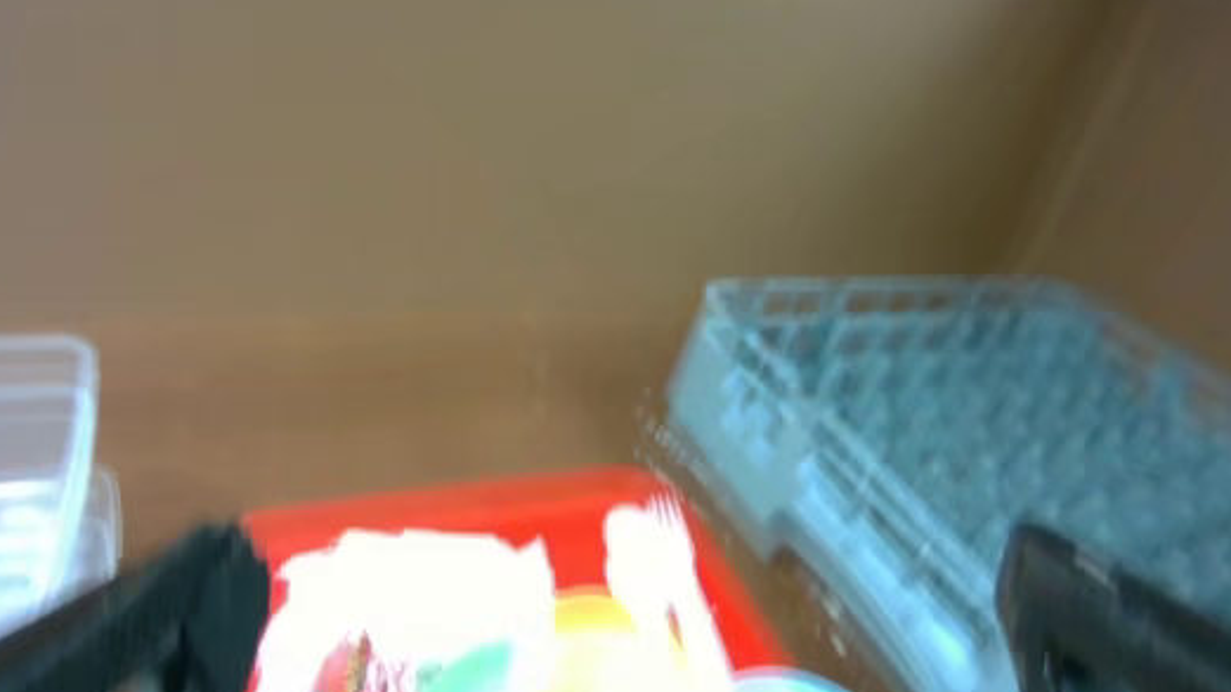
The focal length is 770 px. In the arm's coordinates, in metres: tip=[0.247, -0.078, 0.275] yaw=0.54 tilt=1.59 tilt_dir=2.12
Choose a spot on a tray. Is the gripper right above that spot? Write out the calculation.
Tray: at (469, 516)
Going straight down, the gripper lands: below the picture
Gap right in the picture ≈ -0.041 m
Gap up in the picture ≈ 0.295 m
Picture right, in the arm's axes = (cos(yaw), sin(yaw)) = (cos(0.54), sin(0.54)) = (0.858, 0.514)
Picture up, in the arm's axes = (-sin(yaw), cos(yaw)) = (-0.514, 0.858)
Move = gap right × picture right + gap up × picture up = -0.041 × (0.858, 0.514) + 0.295 × (-0.514, 0.858) = (-0.187, 0.232) m
Goal = tip + move = (0.247, -0.078) + (-0.187, 0.232) = (0.060, 0.154) m
Length of the move = √((-0.187)² + 0.232²) = 0.298 m
Lined up (within 0.02 m)? 0.298 ≥ 0.02, so no
